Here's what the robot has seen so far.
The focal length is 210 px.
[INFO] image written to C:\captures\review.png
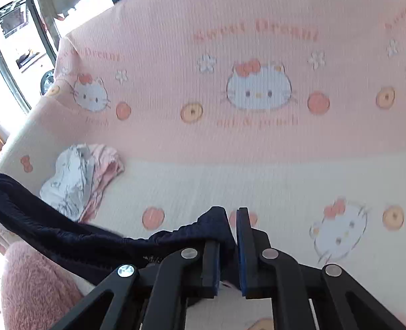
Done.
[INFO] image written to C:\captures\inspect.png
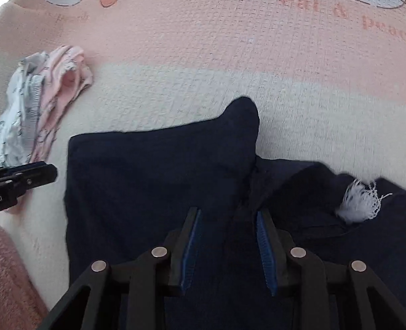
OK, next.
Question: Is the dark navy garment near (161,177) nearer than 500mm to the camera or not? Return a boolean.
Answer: True

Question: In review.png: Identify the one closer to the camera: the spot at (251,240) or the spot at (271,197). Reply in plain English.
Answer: The spot at (251,240), it seems.

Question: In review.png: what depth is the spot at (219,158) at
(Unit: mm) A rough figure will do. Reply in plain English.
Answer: That's 478mm.

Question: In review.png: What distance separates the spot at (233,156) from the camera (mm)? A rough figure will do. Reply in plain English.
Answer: 470mm.

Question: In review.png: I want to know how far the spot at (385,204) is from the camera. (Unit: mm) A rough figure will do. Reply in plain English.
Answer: It's about 281mm away.

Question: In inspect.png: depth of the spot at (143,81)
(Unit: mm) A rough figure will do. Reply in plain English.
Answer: Estimated at 241mm.

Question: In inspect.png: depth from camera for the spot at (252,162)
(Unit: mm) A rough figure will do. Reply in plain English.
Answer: Roughly 168mm.

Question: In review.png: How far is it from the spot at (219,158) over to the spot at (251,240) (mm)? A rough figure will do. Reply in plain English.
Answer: Just about 391mm.

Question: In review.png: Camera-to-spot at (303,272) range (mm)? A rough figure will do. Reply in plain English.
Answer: Its depth is about 67mm.

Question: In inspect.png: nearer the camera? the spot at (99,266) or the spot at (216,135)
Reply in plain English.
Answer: The spot at (99,266), I think.

